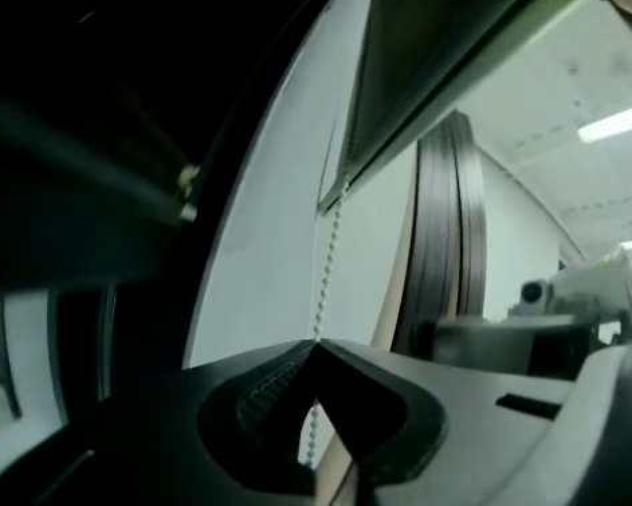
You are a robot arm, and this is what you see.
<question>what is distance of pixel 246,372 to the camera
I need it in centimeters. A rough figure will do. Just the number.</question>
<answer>7</answer>
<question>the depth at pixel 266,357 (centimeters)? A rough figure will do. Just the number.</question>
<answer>8</answer>
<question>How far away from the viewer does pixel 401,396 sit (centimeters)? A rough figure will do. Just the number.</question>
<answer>5</answer>
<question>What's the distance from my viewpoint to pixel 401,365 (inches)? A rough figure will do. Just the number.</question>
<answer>3</answer>
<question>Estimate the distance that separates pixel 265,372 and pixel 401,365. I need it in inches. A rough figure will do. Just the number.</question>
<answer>2</answer>
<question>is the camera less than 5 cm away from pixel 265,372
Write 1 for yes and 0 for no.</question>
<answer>0</answer>
